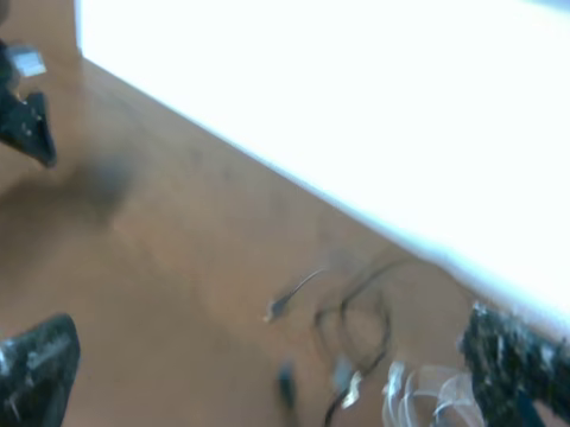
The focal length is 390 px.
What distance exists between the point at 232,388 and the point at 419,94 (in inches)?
18.18

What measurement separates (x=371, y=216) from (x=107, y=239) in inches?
16.68

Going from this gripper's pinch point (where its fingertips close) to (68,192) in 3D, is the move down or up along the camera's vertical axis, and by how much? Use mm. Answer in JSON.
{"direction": "up", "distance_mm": 64}

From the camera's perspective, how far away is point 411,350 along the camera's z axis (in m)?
0.477

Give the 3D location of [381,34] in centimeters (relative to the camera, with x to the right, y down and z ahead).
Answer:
(13.9, -25.8, 56.1)

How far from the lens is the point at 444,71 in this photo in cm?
53.6

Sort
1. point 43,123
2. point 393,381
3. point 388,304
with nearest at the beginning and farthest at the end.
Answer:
point 43,123 → point 393,381 → point 388,304

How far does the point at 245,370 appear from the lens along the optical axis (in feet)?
1.282

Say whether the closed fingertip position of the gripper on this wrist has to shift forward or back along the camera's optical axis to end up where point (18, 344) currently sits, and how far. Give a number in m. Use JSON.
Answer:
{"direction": "back", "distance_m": 0.019}

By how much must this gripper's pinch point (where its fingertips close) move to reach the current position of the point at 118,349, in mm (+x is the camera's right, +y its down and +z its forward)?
(-158, 99, 273)

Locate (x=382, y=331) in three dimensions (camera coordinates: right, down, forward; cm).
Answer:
(12.2, 14.7, 48.8)

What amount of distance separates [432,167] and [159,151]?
18.02 inches

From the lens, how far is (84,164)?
0.588 m

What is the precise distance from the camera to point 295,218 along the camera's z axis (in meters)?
0.631

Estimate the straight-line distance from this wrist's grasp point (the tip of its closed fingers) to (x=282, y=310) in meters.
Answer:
0.383

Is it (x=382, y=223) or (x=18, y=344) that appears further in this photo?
(x=382, y=223)

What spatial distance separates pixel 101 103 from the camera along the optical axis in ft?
2.514

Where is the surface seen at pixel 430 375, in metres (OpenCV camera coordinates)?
(0.168, 0.188, 0.456)

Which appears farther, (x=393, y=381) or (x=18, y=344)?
(x=393, y=381)

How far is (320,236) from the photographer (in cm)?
61.0

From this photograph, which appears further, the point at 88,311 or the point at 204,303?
the point at 204,303

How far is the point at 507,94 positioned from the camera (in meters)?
0.509

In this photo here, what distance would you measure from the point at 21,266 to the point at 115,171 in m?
0.228

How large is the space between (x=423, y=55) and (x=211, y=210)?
1.230 ft

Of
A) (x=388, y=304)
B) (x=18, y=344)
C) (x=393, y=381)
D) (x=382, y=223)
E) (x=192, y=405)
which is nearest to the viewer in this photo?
(x=18, y=344)

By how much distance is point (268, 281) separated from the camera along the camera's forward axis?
19.73 inches

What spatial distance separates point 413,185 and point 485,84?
0.558ft
